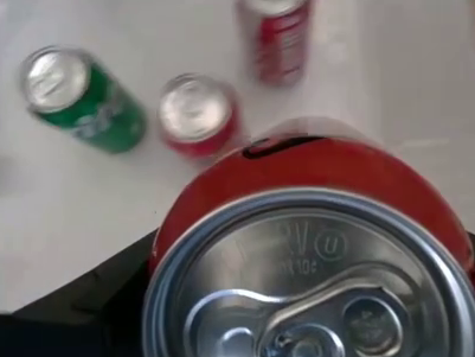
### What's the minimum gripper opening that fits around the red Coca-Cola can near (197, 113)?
About 5.9 cm across.

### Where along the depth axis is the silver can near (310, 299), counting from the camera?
Roughly 6.5 cm.

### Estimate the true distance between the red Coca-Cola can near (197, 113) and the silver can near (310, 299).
I get 23.0 cm.

